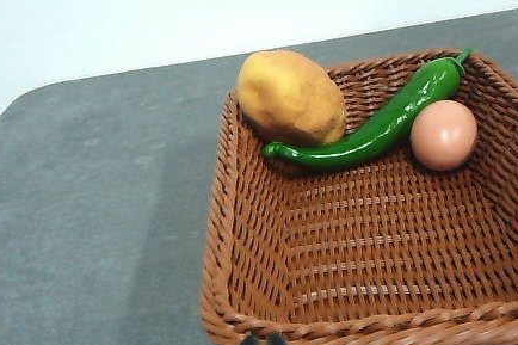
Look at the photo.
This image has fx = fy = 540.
**Is the egg too broad to fit between fingers with a 2.1 cm opening?
(A) Yes
(B) No**
A

**Right or left: which way would the wicker basket @ (395, 272) need to move to be horizontally centred in the frame?
(A) left
(B) right**
A

**Using the wicker basket @ (395, 272) as the origin, is the green chili pepper up or down along the image's vertical axis?
(A) down
(B) up**
B

**Relative to the wicker basket @ (395, 272), where is the egg @ (443, 133) along the camera's left/right, up/down and forward/back axes?
(A) right 4.3 cm, down 8.6 cm, forward 5.1 cm
(B) left 4.3 cm, down 8.6 cm, forward 5.1 cm
(C) left 4.3 cm, up 8.6 cm, forward 5.1 cm
(D) right 4.3 cm, up 8.6 cm, forward 5.1 cm**
D

